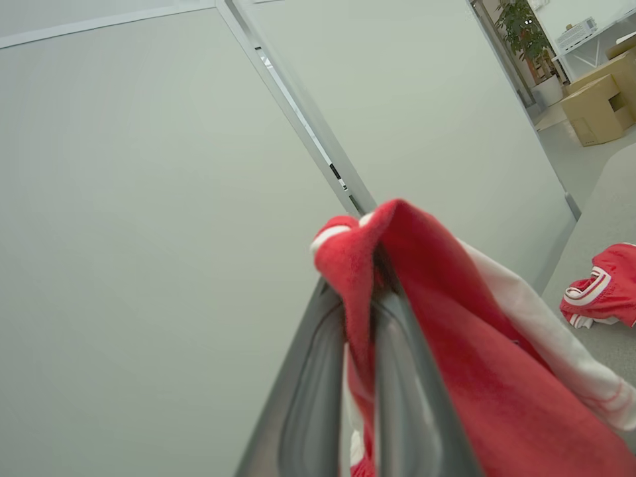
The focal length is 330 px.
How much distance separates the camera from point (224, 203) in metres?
0.61

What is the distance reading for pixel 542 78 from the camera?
3795 mm

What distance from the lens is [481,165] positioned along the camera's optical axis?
3.295 feet

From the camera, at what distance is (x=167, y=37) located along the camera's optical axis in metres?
0.62

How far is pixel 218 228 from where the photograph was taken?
60.0cm

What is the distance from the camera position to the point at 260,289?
0.61 metres

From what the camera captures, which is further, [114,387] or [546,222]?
[546,222]

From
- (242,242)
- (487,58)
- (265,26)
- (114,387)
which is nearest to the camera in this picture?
(114,387)

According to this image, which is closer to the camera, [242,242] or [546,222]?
[242,242]

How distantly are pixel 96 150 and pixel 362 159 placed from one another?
53.0 cm

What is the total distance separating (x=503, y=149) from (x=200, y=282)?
1070 mm

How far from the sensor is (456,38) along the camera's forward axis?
1.06m

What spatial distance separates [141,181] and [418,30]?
92.8 cm

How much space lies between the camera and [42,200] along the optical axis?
1.610 ft

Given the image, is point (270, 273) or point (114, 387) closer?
point (114, 387)

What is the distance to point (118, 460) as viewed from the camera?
1.557ft

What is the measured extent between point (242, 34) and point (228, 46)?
47mm

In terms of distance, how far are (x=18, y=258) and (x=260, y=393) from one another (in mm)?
412

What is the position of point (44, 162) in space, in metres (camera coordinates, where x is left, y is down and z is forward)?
(0.407, -0.113, 0.499)

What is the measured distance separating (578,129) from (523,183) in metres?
1.83

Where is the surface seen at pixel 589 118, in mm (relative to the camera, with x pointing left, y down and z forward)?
(-2027, -894, 2148)

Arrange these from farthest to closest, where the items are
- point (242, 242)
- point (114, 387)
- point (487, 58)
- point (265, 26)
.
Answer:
point (487, 58), point (265, 26), point (242, 242), point (114, 387)

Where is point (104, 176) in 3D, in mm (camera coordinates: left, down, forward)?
(338, -99, 533)
